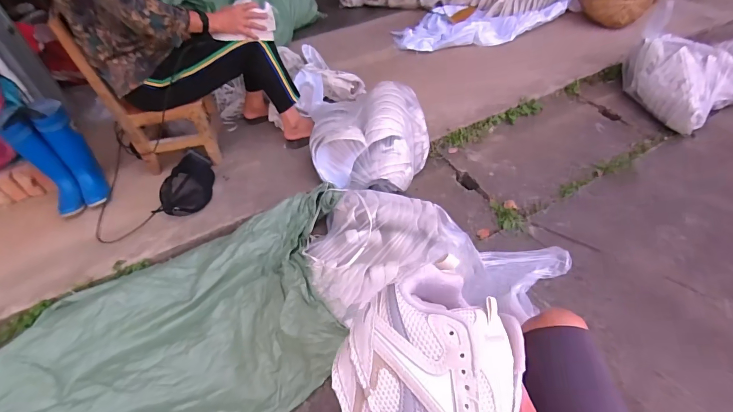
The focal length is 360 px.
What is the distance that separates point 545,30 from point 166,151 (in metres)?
2.08

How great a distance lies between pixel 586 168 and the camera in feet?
4.59

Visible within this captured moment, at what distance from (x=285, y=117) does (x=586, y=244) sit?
114.9cm

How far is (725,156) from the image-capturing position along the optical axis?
144.3 cm

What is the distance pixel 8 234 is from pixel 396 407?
4.911 ft

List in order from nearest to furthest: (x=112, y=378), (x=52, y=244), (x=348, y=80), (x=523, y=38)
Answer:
(x=112, y=378)
(x=52, y=244)
(x=348, y=80)
(x=523, y=38)

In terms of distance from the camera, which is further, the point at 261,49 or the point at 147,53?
the point at 261,49

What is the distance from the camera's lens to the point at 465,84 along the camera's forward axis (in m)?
1.88

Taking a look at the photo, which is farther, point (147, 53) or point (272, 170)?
point (272, 170)

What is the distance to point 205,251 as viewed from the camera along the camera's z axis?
3.516ft

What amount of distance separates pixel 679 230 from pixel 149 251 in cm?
174.7

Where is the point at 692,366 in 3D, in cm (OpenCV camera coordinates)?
(77.8, 38.4, 85.9)

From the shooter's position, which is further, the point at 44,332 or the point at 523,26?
the point at 523,26

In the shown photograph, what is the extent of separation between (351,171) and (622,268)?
93.2 centimetres

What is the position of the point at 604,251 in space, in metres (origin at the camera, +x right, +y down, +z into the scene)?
(0.788, 0.151, 1.196)

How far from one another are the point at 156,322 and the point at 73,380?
19.4 cm

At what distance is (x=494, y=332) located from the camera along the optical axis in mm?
291

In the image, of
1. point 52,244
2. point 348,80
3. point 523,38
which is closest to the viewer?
point 52,244

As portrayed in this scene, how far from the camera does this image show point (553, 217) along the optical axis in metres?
1.25

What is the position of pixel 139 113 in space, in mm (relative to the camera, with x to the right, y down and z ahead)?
(-747, -305, 1188)

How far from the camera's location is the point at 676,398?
2.682 ft

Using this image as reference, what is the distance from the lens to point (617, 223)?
1.25 meters

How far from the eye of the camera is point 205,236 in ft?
3.85
